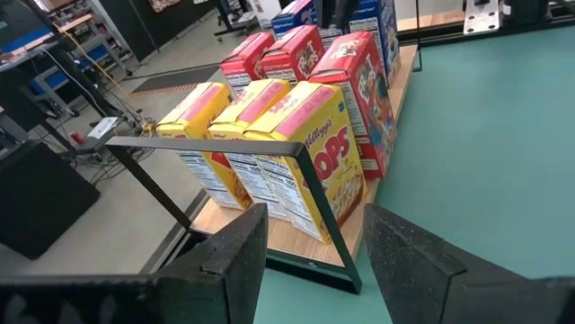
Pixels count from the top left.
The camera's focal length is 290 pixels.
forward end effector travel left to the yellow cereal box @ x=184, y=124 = 15.6 cm
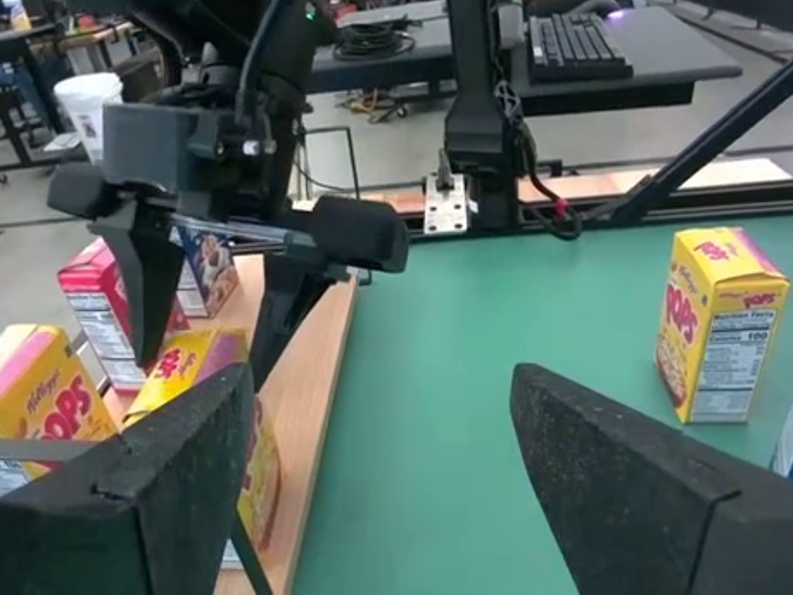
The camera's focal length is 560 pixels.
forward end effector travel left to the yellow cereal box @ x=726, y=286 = 22.5 cm
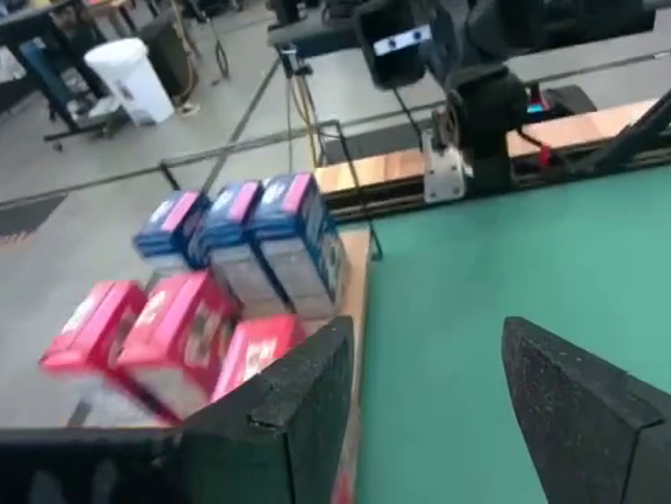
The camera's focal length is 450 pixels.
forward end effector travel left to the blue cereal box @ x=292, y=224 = 24.8 cm
